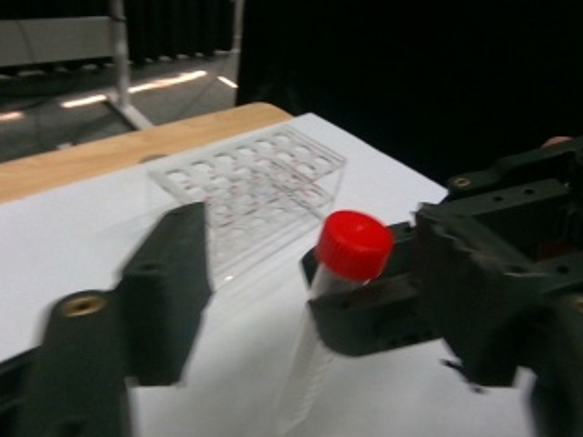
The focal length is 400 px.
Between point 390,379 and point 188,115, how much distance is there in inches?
69.52

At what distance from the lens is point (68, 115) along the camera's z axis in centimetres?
165.3

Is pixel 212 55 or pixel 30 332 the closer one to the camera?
pixel 30 332

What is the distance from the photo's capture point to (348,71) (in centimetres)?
125.1

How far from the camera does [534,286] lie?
69 mm

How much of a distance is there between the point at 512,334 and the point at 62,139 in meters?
1.754

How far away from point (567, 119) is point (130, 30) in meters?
2.018

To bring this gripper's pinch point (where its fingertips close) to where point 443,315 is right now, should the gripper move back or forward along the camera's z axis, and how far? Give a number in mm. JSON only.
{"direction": "back", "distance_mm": 23}

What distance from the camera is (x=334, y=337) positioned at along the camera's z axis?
121 mm

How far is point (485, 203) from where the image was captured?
0.147 metres

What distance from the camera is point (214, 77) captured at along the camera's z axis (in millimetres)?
2247

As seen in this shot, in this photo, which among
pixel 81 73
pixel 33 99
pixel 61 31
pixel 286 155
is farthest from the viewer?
pixel 81 73

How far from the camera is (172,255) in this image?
0.255ft

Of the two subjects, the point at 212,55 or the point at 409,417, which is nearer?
the point at 409,417

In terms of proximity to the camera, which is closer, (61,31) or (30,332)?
(30,332)

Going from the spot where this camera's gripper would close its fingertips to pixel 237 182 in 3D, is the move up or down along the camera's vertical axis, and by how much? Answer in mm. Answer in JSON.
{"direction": "up", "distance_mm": 35}

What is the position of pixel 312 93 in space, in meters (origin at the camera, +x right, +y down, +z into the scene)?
(0.074, -0.452, 1.439)

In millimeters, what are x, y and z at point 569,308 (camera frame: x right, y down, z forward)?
(46, 15, 67)

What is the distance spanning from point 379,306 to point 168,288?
0.064 meters

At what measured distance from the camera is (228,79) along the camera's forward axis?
2273mm

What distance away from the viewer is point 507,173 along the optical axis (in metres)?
0.153

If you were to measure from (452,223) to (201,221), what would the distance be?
59 millimetres

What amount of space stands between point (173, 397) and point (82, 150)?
0.338 m

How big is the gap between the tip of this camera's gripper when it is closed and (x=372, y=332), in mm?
34

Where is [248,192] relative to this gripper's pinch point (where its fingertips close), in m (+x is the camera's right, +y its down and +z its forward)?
(-0.038, -0.028, 0.188)

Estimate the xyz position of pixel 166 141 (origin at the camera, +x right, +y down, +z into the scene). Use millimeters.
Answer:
(-162, -100, 505)

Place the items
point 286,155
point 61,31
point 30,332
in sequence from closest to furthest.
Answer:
point 30,332 → point 286,155 → point 61,31
